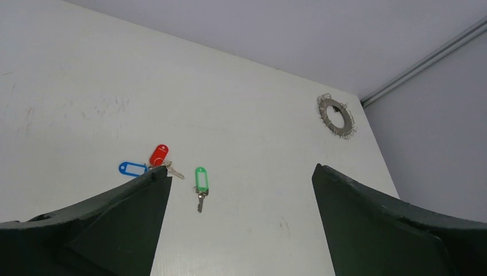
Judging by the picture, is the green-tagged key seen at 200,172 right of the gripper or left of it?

Left.

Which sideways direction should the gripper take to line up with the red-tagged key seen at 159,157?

Left.

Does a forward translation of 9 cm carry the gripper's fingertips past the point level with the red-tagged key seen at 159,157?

No.

